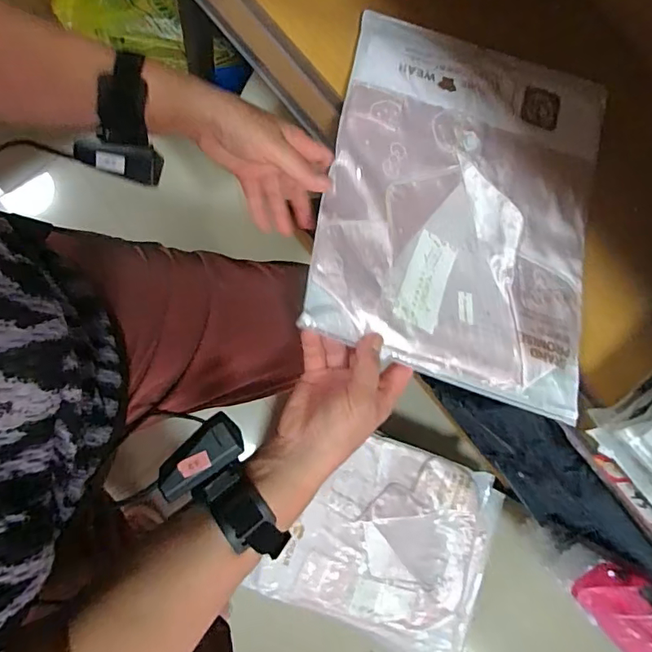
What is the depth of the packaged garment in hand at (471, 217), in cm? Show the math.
Edges: (505, 55), (435, 380)
Real size ~ 31.4 cm
Size in pixels = sqrt((505 - 435)**2 + (380 - 55)**2) = 332 px
Focal length ~ 480 px
Distance from the camera = focal length * real size / size in pixels = 480 * 31.4 / 332 = 45.4 cm
